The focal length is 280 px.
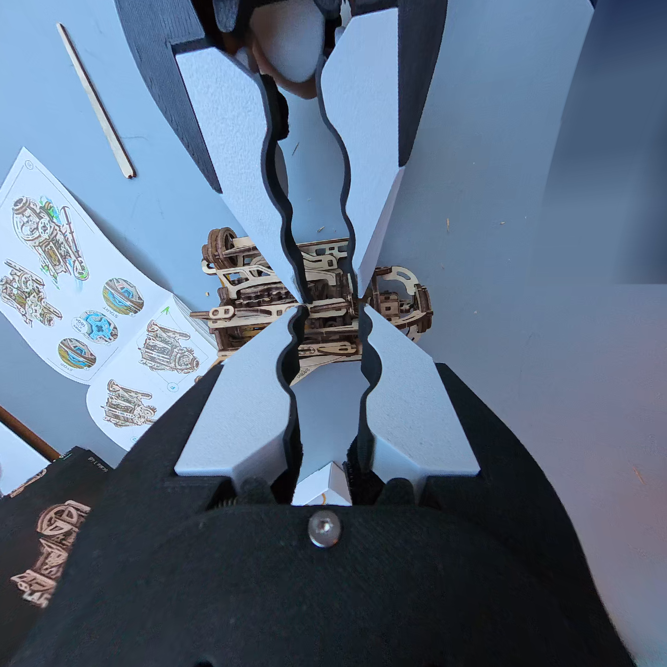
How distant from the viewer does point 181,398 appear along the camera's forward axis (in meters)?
0.082

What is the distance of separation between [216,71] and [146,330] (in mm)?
218

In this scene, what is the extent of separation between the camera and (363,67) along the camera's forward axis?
88 millimetres

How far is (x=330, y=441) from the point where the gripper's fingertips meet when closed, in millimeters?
171

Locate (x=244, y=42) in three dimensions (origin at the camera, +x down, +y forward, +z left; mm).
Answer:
(-100, 96, 31)

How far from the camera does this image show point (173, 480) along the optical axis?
2.43 inches

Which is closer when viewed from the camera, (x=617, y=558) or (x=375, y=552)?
(x=375, y=552)

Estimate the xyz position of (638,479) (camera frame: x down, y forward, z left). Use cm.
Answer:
(13.3, 25.4, -27.7)

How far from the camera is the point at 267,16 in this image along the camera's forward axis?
0.094m

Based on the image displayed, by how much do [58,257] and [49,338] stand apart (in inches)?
3.04

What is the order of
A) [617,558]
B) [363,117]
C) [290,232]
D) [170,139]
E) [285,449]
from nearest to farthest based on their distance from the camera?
[285,449]
[363,117]
[290,232]
[170,139]
[617,558]

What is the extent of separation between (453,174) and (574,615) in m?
0.221

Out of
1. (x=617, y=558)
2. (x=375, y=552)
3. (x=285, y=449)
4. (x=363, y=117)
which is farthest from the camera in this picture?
(x=617, y=558)

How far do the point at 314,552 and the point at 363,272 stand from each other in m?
0.112

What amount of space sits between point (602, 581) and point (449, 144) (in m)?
0.454

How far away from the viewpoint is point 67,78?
199 millimetres

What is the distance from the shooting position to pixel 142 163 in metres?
0.212

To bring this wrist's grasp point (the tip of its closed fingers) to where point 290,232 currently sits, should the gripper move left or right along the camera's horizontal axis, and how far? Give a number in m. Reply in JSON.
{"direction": "left", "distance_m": 0.019}

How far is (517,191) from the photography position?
7.64 inches

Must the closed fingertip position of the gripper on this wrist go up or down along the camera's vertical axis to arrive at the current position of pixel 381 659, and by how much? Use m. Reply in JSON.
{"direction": "down", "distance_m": 0.058}

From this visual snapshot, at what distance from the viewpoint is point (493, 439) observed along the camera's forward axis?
7.0 centimetres

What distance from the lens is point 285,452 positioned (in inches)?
2.85

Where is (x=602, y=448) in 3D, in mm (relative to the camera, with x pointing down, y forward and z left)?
(102, 248, -238)

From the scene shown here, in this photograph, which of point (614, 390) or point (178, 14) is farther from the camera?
point (614, 390)

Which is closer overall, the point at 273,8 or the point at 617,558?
the point at 273,8

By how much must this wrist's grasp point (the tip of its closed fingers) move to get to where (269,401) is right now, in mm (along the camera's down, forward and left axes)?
(34, -72, 18)

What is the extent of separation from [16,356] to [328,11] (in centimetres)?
38.7
